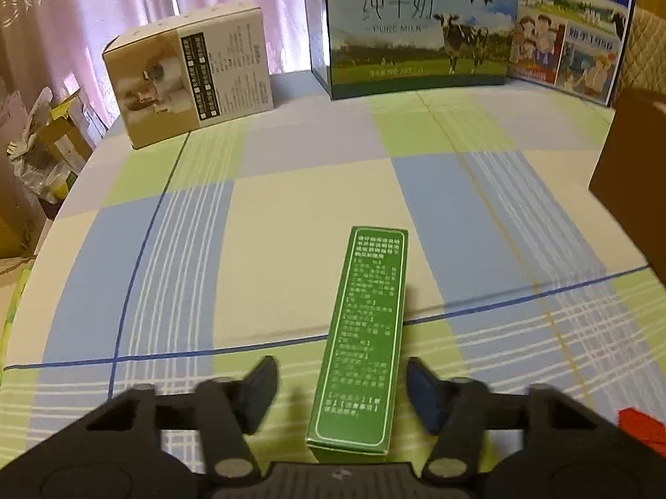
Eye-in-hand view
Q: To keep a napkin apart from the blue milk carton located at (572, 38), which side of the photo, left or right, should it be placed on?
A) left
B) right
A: A)
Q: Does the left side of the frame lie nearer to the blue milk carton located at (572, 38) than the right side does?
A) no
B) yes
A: A)
